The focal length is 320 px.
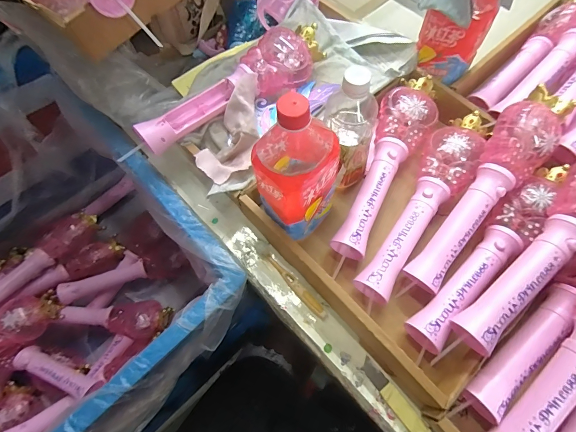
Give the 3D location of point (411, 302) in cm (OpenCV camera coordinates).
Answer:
(16.5, 11.5, 42.0)

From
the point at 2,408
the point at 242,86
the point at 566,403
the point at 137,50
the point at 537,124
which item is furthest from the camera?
the point at 2,408

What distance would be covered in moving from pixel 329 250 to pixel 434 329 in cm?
16.7

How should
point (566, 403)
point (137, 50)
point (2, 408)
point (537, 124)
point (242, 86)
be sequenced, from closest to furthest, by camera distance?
1. point (566, 403)
2. point (537, 124)
3. point (242, 86)
4. point (137, 50)
5. point (2, 408)

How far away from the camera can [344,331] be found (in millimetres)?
418

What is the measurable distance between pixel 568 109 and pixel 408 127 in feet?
0.662

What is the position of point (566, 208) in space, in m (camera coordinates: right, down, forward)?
(0.324, -0.009, 0.352)

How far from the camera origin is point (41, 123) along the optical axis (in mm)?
654

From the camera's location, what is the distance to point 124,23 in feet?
1.375

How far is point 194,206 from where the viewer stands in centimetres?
50.3

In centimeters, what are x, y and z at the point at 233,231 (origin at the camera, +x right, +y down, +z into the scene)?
(-7.9, 2.3, 49.1)

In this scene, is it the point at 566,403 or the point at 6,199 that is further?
the point at 6,199

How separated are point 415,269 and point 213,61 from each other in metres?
0.433

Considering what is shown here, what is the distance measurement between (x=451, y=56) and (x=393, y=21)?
0.243 metres

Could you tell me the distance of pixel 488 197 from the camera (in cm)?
39.9

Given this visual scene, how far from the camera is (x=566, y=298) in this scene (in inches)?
14.38

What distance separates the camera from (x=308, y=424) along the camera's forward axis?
1.611ft

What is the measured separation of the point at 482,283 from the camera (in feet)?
1.244

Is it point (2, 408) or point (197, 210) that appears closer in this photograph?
point (197, 210)

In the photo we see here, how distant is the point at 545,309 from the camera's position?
372 mm

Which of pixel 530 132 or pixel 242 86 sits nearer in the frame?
pixel 530 132

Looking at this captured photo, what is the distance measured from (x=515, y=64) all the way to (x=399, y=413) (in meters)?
0.574

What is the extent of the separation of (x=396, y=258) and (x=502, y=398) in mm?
184
